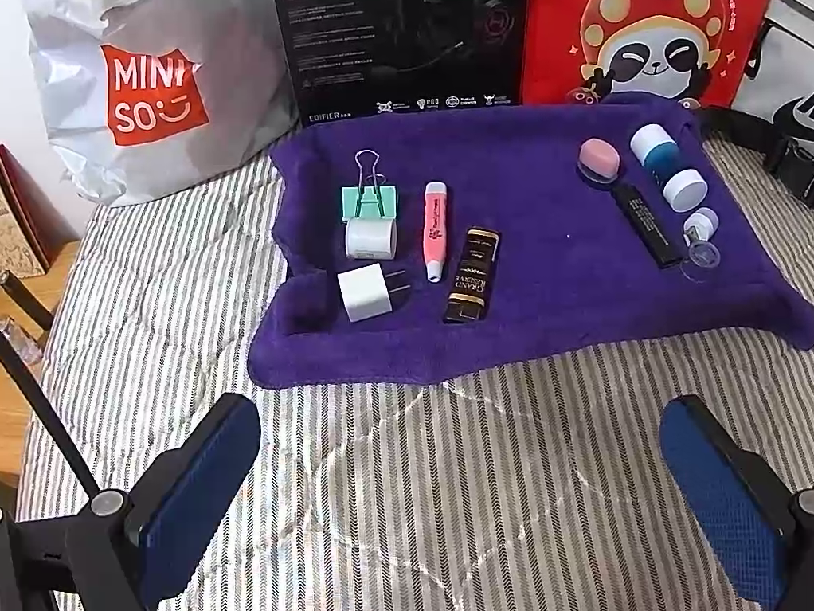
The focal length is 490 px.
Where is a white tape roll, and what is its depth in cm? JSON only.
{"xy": [369, 239], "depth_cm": 32.4}
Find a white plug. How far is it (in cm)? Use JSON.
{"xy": [367, 291], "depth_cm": 29.8}
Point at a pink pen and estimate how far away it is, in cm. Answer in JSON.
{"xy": [434, 229], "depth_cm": 34.5}
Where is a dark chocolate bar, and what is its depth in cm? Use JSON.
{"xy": [473, 273], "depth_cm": 32.2}
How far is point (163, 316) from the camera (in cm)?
31.8
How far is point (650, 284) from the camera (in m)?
0.33
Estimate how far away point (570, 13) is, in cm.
36.1
